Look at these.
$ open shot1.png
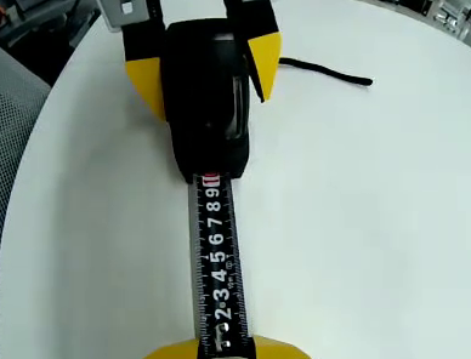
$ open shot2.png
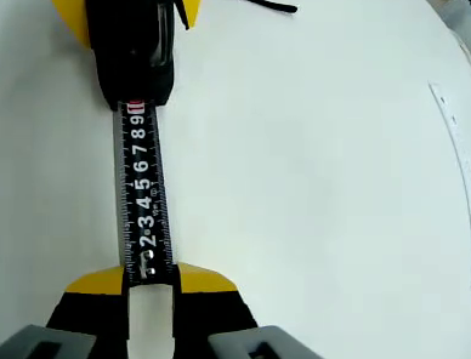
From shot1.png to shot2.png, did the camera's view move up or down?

Down.

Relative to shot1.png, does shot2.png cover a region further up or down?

Down.

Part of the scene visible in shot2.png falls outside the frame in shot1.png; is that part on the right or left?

Right.

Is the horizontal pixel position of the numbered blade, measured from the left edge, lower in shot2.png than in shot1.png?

Yes.

